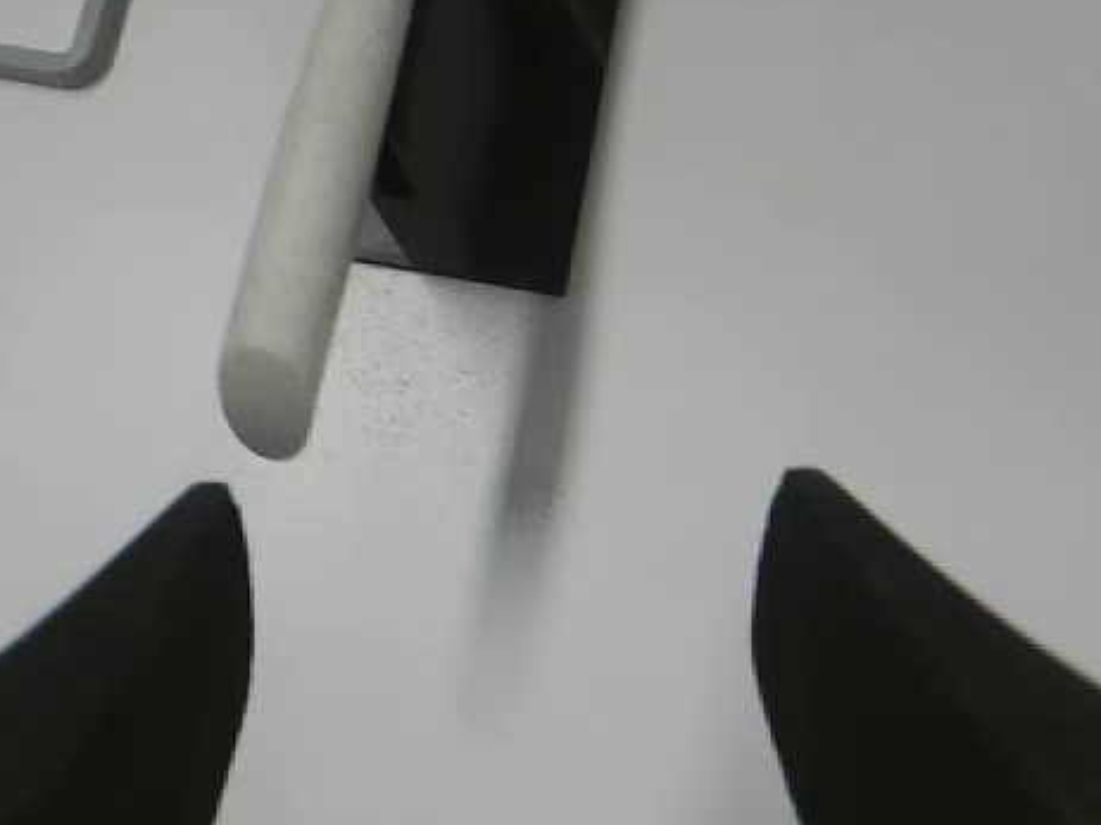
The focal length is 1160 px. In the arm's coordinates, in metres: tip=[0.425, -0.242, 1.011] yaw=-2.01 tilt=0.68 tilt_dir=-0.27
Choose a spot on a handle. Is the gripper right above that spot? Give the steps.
Handle: at (300, 257)
Spot straight below the gripper: (599, 596)
Gap right in the image ≈ -0.047 m
Gap up in the image ≈ 0.060 m
Image right, in the arm's axes = (cos(yaw), sin(yaw)) = (cos(-2.01), sin(-2.01)) = (-0.425, -0.905)
Image up, in the arm's axes = (-sin(yaw), cos(yaw)) = (0.905, -0.425)
Move = gap right × image right + gap up × image up = -0.047 × (-0.425, -0.905) + 0.060 × (0.905, -0.425) = (0.074, 0.017) m
Target = tip + move = (0.425, -0.242) + (0.074, 0.017) = (0.499, -0.225) m
Length of the move = √(0.074² + 0.017²) = 0.076 m
Lined up (within 0.02 m)? 0.076 ≥ 0.02, so no
